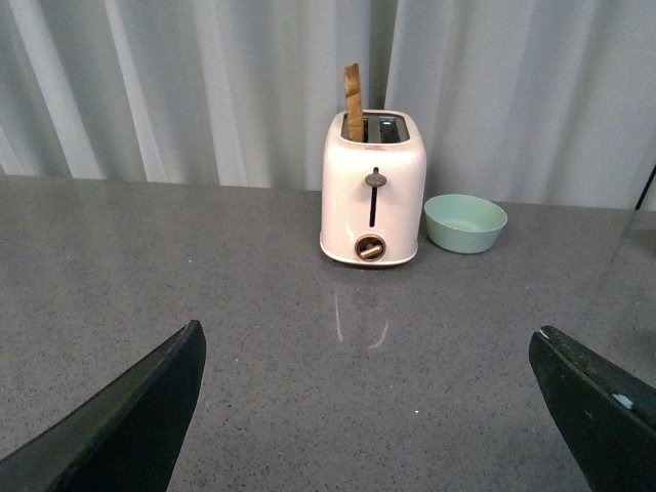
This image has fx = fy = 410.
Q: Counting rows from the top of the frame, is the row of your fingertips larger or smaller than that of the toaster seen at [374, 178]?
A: larger
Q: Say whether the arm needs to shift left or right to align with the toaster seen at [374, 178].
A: right
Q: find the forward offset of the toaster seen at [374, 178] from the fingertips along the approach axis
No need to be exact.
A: 36 centimetres
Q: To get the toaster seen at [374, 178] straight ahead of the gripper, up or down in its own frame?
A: down
